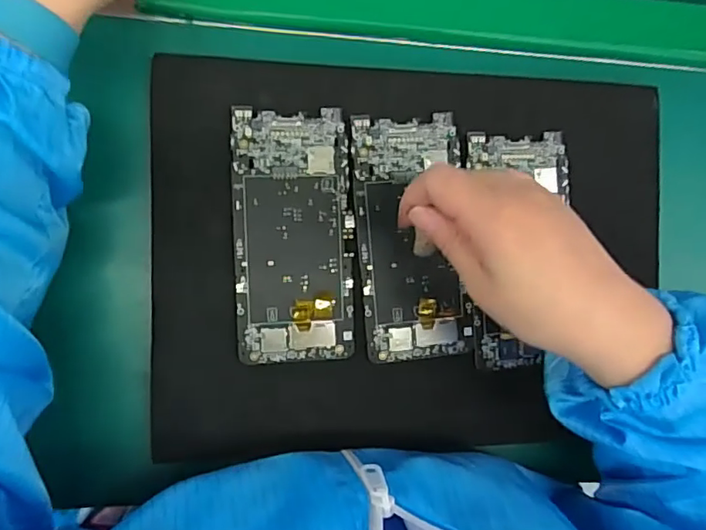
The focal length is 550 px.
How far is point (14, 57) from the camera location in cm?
23.2

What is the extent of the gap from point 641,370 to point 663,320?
0.030 metres

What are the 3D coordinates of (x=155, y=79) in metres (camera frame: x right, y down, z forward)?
(-0.119, -0.112, 0.329)

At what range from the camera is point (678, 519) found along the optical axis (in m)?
0.290

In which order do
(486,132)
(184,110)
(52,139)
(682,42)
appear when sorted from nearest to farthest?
1. (52,139)
2. (184,110)
3. (486,132)
4. (682,42)

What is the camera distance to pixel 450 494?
0.276m

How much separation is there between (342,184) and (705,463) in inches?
9.44

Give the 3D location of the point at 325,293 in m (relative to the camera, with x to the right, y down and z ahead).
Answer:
(-0.018, 0.018, 0.345)

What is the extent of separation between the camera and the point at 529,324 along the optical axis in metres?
0.261

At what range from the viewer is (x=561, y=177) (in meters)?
0.376

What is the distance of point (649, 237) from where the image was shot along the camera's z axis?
0.399 m

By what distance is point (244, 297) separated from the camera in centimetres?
33.5

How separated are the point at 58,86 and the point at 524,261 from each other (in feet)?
0.759

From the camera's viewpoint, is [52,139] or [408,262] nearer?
[52,139]

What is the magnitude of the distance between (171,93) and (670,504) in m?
0.363

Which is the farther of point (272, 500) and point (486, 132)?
point (486, 132)

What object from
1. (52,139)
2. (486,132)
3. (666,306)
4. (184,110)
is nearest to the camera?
(52,139)

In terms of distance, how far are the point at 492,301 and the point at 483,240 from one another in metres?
0.030

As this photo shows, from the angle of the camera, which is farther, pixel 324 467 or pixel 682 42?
pixel 682 42

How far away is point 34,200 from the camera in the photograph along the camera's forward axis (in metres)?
0.261

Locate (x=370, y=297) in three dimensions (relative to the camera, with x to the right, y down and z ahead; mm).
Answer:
(11, 21, 351)

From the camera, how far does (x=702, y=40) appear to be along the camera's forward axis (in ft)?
1.350

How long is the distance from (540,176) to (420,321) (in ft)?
0.416
